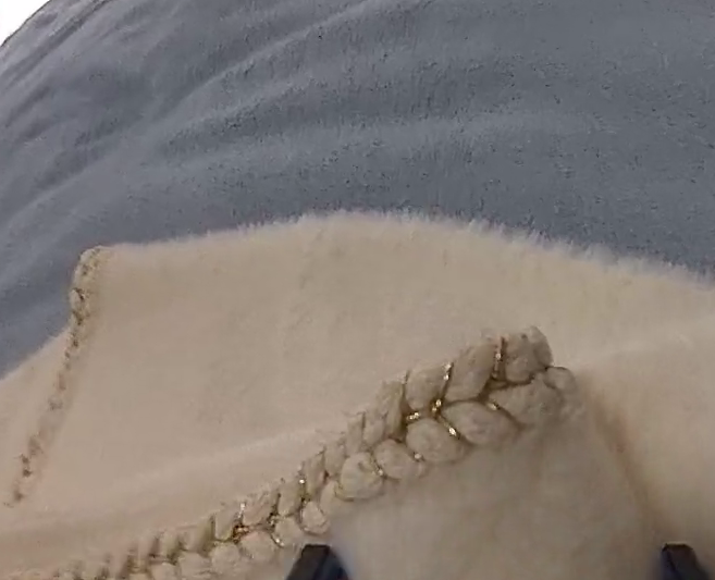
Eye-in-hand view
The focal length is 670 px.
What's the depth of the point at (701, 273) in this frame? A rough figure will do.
approximately 0.14 m
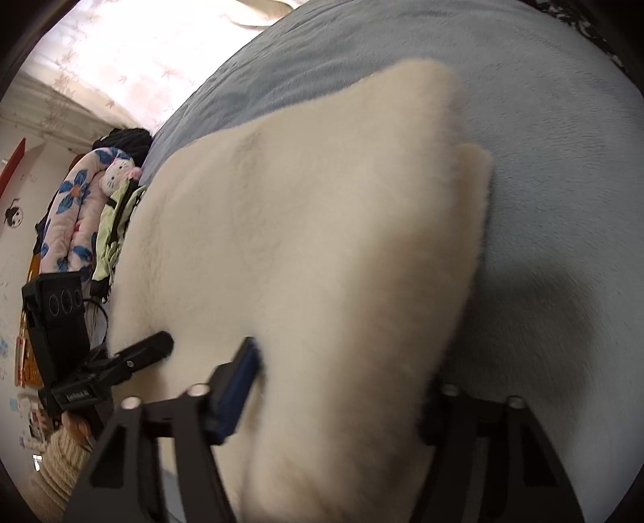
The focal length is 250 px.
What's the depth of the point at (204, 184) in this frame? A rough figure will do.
approximately 0.15 m
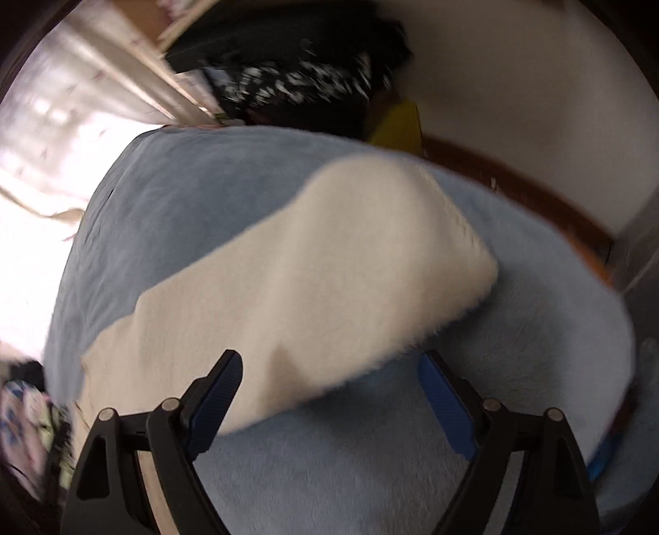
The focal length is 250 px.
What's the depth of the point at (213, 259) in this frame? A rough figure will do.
approximately 0.23 m
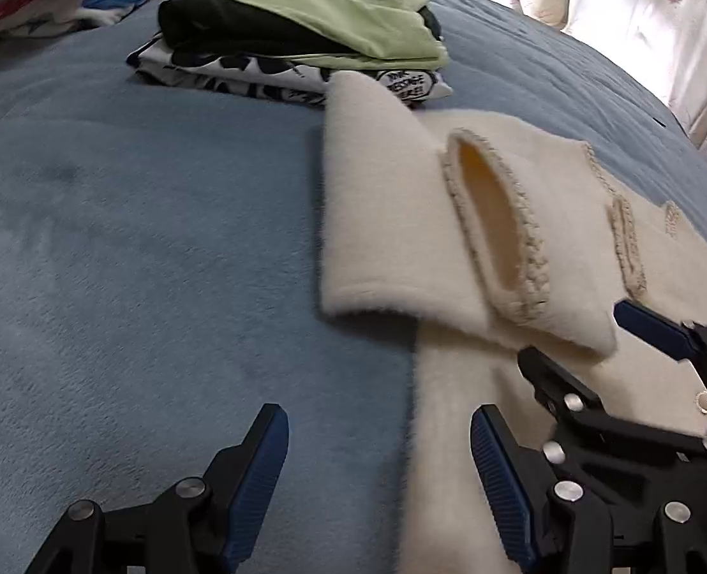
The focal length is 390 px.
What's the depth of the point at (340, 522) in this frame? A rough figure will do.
approximately 0.14 m
